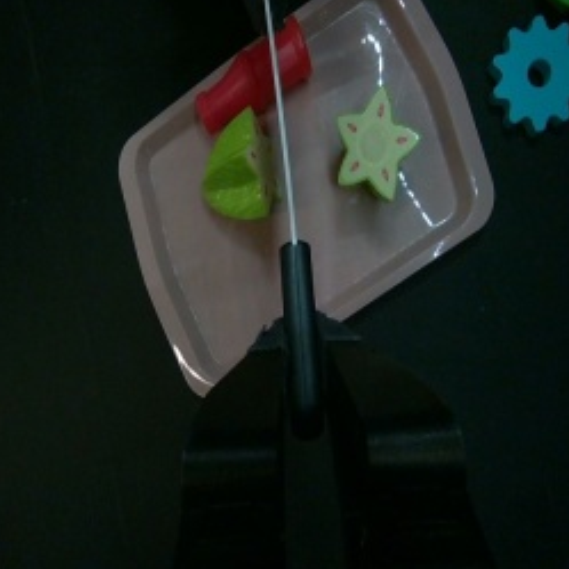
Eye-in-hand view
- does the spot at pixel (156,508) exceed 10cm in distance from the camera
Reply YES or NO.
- YES
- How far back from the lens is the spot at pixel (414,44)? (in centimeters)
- I'd say 22.2cm.
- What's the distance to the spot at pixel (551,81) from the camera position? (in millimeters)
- I'd say 211mm.
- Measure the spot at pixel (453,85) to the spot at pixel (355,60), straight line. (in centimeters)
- About 6.3cm apart.
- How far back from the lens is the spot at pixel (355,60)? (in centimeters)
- Depth: 23.5cm.
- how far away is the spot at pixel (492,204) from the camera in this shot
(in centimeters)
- Estimated at 21.0cm.
